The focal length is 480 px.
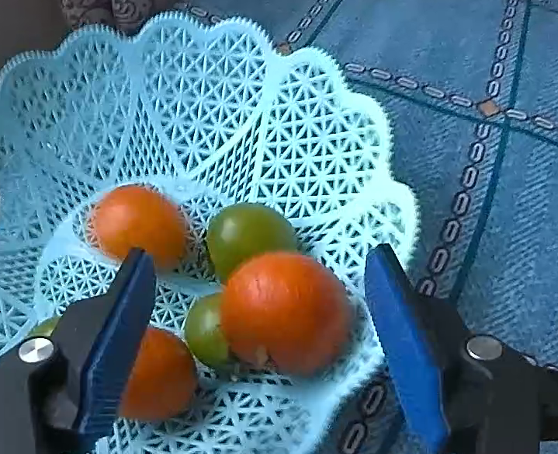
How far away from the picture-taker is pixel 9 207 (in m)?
0.21

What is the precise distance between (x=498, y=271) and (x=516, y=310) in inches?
0.75

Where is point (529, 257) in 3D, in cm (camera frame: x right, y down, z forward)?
(10.7, 1.7, 18.6)

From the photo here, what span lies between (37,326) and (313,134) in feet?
0.45

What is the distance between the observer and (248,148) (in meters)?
0.22

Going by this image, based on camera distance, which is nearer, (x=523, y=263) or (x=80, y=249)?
(x=523, y=263)

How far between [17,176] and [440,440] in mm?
219

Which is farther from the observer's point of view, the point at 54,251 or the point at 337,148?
the point at 54,251

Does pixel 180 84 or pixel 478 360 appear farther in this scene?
pixel 180 84

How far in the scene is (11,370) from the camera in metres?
0.07

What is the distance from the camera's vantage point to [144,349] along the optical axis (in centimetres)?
14.5

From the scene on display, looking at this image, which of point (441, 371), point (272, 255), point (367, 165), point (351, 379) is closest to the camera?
point (441, 371)

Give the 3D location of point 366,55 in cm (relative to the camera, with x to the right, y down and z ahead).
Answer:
(5.2, -9.8, 26.4)

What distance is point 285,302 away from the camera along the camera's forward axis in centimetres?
13.7

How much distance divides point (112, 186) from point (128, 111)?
3.9 cm

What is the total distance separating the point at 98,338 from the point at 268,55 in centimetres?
15.6

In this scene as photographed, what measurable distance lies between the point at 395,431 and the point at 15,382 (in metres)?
0.13

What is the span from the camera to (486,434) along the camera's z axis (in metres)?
0.06

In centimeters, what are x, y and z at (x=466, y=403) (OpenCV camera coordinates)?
(3.1, 3.1, 7.3)

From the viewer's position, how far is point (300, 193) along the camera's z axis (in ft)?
0.65

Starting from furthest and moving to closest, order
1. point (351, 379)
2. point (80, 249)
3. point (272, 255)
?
1. point (80, 249)
2. point (272, 255)
3. point (351, 379)

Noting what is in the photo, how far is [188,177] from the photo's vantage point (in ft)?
0.74

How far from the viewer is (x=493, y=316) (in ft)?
0.57
